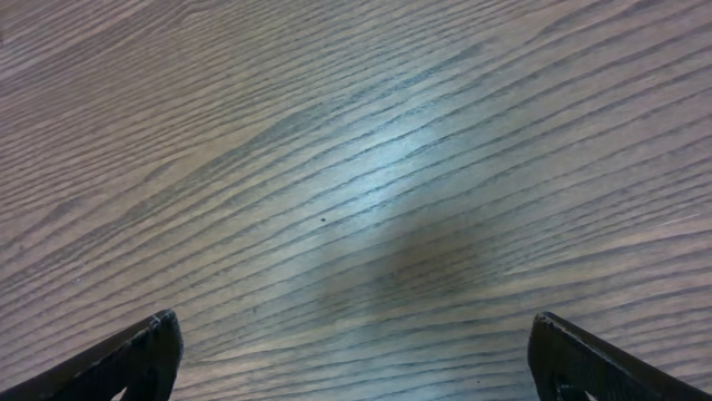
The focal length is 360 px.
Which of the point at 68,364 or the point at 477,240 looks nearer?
the point at 68,364

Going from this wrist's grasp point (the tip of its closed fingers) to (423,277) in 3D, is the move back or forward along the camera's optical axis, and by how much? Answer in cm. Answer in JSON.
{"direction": "forward", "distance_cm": 9.8}

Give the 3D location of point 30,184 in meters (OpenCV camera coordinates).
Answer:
(-0.212, -0.010, 0.235)

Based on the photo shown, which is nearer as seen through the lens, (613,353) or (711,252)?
(613,353)

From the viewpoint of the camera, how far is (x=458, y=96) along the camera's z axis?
192 millimetres

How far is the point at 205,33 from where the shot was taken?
0.216 meters

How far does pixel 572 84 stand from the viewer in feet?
0.599

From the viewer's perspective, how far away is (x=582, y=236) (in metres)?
0.181

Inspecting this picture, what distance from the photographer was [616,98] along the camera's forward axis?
179mm

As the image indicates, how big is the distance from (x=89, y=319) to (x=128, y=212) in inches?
2.88

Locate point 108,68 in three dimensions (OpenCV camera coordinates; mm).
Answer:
(-155, -83, 227)

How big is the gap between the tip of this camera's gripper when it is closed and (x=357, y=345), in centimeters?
11.3

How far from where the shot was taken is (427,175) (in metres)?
0.194

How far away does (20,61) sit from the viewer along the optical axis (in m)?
0.238

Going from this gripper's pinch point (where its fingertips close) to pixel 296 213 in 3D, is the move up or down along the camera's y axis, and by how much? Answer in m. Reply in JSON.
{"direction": "up", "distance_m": 0.027}

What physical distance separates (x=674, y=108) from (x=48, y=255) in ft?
1.209

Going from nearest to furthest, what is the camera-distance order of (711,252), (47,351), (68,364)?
(68,364) < (711,252) < (47,351)

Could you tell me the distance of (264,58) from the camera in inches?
8.26

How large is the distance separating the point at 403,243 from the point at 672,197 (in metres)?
0.133

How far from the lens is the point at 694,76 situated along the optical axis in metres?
0.174

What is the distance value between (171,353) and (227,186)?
0.133 m

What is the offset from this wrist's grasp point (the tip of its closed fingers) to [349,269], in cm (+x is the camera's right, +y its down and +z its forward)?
(-0.1, 0.4, 10.5)

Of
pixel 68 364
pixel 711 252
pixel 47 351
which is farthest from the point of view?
pixel 47 351

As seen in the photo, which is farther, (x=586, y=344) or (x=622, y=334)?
(x=622, y=334)

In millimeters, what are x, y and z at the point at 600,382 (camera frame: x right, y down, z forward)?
(48, 35, 69)

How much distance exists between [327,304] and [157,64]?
0.179 metres

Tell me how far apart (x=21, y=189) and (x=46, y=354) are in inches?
4.27
